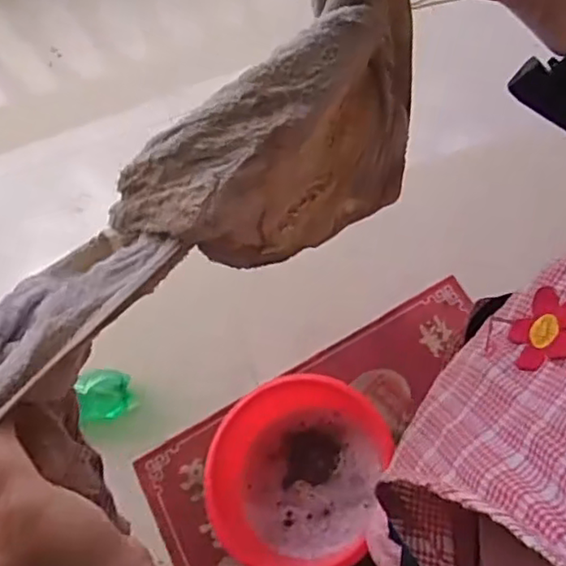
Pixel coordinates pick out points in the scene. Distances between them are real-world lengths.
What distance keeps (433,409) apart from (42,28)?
7.838ft

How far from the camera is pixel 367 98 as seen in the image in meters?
0.449

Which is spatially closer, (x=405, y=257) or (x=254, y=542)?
(x=254, y=542)

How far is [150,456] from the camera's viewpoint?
137.1cm

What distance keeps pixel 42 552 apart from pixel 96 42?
2397 millimetres

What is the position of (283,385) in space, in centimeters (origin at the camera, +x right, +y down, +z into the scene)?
(0.5, 17.2, 109.8)

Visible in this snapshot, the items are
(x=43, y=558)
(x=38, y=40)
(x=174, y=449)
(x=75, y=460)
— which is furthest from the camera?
(x=38, y=40)

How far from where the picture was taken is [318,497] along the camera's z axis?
1143 millimetres

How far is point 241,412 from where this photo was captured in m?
1.106

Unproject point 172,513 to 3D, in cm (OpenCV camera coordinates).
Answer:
(-20.8, 44.5, 130.5)

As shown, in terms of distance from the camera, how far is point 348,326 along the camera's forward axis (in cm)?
144.9

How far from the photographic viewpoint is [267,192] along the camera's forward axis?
1.291ft

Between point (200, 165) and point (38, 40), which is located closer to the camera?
point (200, 165)

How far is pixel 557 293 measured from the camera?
0.302m

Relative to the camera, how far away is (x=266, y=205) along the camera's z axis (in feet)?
1.305

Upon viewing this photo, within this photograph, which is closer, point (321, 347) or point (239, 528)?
point (239, 528)

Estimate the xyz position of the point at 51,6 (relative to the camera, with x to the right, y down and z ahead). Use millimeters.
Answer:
(-800, -969, 2217)

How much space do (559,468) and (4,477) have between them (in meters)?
0.232

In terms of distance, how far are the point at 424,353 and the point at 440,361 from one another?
3.9 cm

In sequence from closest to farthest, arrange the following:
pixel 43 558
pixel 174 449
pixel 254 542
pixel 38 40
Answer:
pixel 43 558 < pixel 254 542 < pixel 174 449 < pixel 38 40

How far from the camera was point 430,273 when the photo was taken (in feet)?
4.601

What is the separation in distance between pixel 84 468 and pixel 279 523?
0.862m

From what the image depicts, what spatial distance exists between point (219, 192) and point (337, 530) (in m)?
0.903
